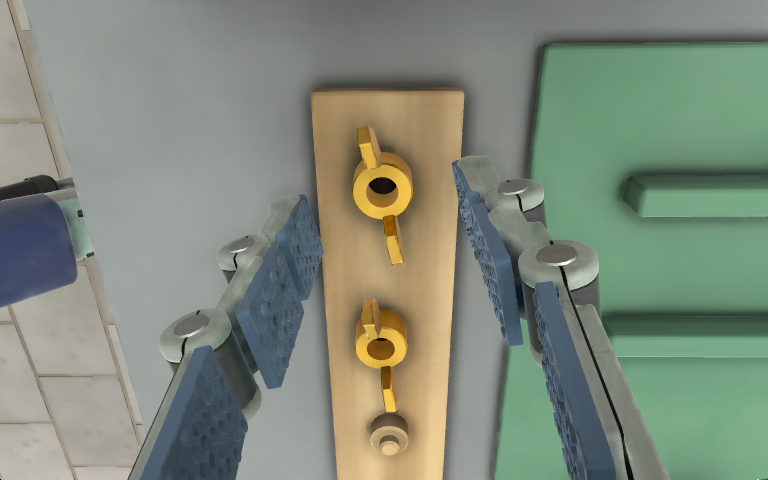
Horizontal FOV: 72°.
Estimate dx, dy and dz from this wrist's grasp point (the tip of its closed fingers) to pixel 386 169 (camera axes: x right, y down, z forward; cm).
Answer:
(0.1, -2.5, 3.1)

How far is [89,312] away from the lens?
1.158 metres

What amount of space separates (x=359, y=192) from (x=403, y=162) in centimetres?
2.2

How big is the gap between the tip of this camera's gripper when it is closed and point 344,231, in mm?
62

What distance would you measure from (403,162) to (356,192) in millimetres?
23

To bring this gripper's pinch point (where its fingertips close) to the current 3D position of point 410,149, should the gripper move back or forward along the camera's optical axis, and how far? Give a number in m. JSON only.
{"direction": "forward", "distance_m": 0.043}

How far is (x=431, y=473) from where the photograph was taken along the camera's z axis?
29.5cm

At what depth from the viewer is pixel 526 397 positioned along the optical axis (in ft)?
0.902

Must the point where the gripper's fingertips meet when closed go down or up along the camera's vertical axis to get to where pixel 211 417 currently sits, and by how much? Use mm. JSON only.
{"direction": "down", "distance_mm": 37}

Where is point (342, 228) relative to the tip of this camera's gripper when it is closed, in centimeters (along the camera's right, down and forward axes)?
(-1.8, -0.3, 5.9)

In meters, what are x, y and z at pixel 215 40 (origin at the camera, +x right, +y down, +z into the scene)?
(-0.066, -0.078, 0.205)

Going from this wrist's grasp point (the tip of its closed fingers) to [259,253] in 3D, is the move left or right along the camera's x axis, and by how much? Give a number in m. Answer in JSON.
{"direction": "left", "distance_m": 0.036}

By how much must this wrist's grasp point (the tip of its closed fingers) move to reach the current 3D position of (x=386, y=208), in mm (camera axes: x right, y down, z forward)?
(1, -10, 38)

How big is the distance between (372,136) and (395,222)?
0.119ft

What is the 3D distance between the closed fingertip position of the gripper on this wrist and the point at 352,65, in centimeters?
7.8

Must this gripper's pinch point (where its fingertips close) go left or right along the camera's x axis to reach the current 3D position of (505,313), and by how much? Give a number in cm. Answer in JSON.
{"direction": "right", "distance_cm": 2.8}

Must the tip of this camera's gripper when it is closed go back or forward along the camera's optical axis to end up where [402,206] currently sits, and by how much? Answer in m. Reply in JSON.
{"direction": "forward", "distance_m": 0.038}

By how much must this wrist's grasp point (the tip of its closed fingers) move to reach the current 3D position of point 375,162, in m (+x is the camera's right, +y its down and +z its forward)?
(-0.003, -0.026, 0.018)

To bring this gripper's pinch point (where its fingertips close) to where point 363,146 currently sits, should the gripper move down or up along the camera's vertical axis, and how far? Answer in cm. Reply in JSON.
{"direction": "up", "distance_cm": 3.0}

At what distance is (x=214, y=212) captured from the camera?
0.238 meters
